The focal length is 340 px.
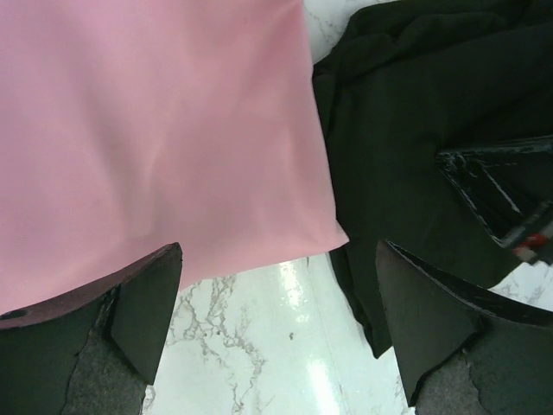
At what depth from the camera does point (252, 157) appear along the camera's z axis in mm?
226

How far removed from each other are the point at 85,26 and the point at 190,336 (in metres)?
0.20

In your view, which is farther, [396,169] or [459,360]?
[396,169]

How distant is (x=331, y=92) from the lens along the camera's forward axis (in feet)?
0.70

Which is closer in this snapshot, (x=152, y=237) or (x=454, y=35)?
(x=152, y=237)

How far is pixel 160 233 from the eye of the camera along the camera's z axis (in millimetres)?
217

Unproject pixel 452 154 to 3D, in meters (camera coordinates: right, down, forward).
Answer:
(0.120, -0.038, 0.237)

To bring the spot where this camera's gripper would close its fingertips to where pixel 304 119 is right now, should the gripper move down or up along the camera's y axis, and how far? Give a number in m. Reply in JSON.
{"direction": "up", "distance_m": 0.076}

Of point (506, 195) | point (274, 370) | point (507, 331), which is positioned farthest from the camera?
point (274, 370)

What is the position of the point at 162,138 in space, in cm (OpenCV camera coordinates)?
(-7.3, -4.3, 20.7)

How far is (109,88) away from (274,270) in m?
0.16

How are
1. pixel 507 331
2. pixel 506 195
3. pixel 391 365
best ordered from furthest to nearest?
pixel 391 365, pixel 506 195, pixel 507 331

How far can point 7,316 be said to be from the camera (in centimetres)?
7.3

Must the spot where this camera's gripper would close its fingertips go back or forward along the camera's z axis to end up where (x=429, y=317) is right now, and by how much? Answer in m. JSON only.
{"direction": "back", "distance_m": 0.054}

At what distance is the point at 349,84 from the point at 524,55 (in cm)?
14.2

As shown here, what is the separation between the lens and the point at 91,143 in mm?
195

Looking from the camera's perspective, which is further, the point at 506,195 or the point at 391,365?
the point at 391,365

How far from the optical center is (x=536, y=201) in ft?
0.63

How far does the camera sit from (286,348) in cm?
26.1

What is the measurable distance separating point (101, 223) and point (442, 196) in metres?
0.24

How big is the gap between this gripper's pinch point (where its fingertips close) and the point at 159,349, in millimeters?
60

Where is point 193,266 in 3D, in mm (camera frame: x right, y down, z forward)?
(-58, 39, 226)

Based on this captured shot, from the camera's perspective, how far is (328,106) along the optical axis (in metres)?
0.22

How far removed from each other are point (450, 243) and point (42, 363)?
0.906 feet

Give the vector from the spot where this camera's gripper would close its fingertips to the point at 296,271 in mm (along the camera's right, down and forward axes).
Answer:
(13, 28, 103)

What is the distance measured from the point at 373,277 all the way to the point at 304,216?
7.1cm

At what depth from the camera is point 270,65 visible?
0.713ft
